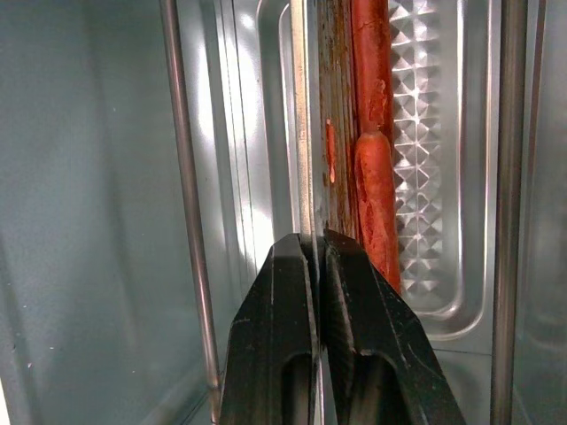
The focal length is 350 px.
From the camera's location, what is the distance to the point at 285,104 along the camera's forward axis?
258 millimetres

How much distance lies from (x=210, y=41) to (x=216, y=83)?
0.030m

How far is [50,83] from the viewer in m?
0.169

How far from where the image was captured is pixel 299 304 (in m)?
0.066

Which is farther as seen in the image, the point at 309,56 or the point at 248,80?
the point at 248,80

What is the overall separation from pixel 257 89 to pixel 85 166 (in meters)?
0.131

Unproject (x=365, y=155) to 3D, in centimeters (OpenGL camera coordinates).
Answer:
(4.1, 2.7, -16.9)

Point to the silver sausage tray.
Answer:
(425, 178)

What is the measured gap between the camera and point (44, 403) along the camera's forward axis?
0.506 ft

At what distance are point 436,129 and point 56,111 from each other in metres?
0.212

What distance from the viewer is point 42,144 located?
0.162 m

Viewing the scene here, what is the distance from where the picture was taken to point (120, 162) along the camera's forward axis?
20.6 centimetres

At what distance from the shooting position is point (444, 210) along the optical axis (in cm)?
22.4

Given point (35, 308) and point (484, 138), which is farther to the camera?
point (484, 138)

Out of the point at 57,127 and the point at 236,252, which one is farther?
the point at 236,252

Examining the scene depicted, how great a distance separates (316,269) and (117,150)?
0.557ft

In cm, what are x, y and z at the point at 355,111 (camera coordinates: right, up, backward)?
(3.6, 4.9, -17.1)

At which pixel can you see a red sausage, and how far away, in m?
[372, 168], 0.169 m

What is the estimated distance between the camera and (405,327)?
6.3 centimetres
